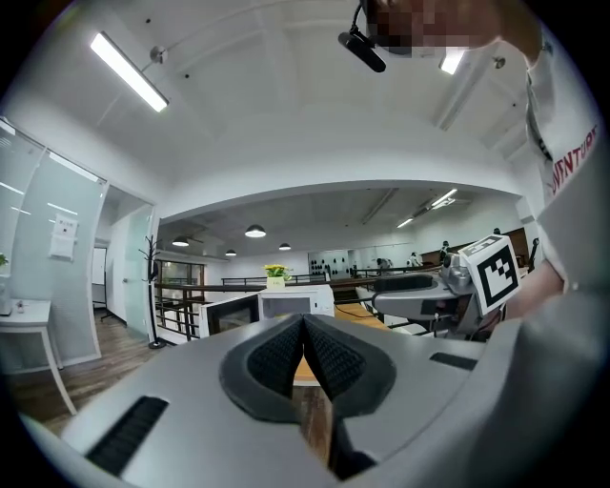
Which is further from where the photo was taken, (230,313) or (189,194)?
(189,194)

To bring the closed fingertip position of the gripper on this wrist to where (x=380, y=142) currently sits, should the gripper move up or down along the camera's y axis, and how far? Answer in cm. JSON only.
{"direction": "up", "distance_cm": 151.8}

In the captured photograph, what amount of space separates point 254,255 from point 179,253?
2.993 metres

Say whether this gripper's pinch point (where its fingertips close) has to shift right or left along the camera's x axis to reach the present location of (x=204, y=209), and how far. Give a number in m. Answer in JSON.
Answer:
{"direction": "left", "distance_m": 1.500}

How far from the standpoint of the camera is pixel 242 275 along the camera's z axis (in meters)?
6.042

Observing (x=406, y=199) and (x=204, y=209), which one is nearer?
(x=204, y=209)

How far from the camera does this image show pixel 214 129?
1850 mm

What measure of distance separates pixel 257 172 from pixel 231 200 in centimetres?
52.3

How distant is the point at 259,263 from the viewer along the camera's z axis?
6085 mm

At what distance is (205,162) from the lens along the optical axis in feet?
6.430

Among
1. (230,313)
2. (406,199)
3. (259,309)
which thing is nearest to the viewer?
(230,313)

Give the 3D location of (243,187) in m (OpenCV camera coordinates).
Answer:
(-0.795, -0.761, 1.764)

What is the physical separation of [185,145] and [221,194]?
1.554m

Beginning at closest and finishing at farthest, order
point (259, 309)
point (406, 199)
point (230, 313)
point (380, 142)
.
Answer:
point (230, 313), point (259, 309), point (380, 142), point (406, 199)

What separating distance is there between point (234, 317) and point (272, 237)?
5822 millimetres

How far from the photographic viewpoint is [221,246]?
18.289 ft

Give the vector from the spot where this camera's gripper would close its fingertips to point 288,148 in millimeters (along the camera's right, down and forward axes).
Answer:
(-216, -1402, 1682)

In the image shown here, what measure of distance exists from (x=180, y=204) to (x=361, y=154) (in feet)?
9.319

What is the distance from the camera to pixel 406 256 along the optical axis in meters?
5.277

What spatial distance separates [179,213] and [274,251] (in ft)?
14.798

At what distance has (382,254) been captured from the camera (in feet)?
17.991

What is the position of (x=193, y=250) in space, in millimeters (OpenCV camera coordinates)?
(-3922, 216, 4444)

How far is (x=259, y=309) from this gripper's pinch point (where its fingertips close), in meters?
0.744

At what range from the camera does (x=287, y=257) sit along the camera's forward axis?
20.717ft

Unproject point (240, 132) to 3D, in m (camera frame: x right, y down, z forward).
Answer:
(-1.054, -1.899, 1.950)

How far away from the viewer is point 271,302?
2.905 ft

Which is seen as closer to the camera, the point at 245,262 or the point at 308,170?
the point at 308,170
